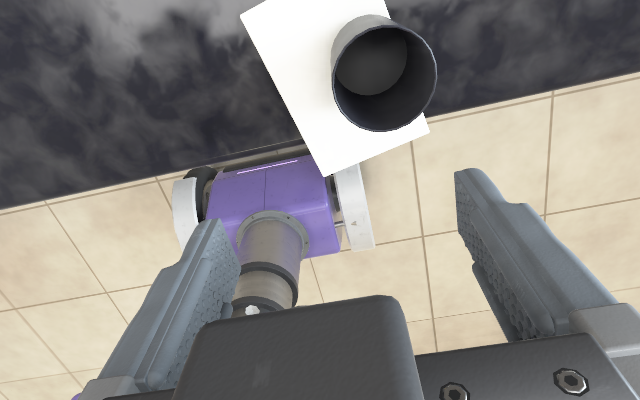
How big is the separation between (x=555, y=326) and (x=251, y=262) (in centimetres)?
77.6

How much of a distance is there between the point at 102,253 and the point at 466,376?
5.663 feet

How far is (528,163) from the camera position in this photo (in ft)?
4.275

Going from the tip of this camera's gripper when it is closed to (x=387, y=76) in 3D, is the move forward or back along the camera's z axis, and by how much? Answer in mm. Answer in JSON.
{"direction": "forward", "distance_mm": 287}

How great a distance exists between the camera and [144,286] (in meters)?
1.608

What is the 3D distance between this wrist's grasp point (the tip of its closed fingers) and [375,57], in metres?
0.331

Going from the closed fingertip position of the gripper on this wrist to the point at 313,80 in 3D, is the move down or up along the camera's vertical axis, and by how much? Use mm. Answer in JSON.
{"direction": "up", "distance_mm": 152}

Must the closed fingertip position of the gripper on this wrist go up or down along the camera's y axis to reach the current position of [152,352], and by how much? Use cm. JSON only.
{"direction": "down", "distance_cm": 3.0}

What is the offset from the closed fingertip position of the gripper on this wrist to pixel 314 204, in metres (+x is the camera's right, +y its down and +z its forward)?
(-0.022, 0.002, 0.820)

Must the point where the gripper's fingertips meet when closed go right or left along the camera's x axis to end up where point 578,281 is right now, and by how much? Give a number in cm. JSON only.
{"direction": "right", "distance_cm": 5.1}

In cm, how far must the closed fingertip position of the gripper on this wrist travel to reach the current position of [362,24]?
25.2

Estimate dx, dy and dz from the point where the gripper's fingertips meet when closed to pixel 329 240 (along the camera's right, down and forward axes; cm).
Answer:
(1.8, 10.0, 86.6)

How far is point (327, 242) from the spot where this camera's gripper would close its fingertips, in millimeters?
876

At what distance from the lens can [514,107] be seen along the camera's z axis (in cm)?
120.9

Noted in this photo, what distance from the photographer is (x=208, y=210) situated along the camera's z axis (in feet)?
3.436

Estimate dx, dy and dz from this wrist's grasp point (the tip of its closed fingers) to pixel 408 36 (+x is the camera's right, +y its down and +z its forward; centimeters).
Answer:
(8.0, -17.3, 22.0)

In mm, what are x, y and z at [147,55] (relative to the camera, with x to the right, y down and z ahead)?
(-203, -170, 445)

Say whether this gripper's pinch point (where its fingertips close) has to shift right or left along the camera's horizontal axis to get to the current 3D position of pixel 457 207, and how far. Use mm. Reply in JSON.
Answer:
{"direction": "right", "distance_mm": 45}

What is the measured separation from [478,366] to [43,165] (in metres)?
0.612

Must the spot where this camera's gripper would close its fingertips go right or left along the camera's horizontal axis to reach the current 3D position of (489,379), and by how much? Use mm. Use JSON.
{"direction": "right", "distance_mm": 20}
